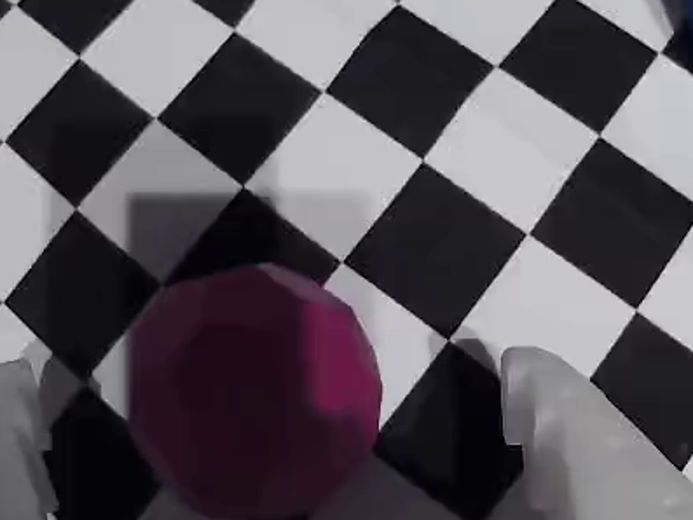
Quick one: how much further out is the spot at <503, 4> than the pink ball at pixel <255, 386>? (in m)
I'd say 0.044m.
